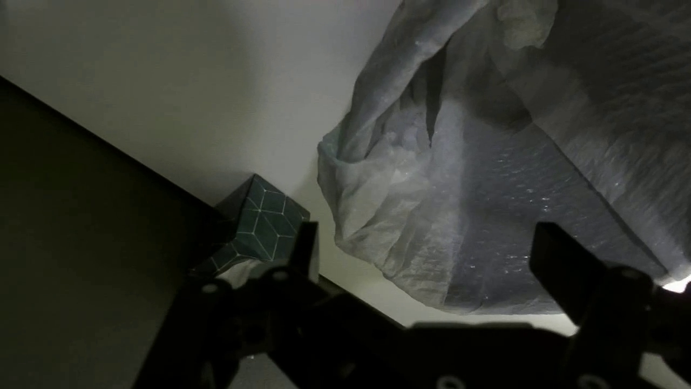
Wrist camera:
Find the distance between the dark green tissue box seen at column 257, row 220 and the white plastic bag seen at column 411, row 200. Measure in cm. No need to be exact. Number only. 31
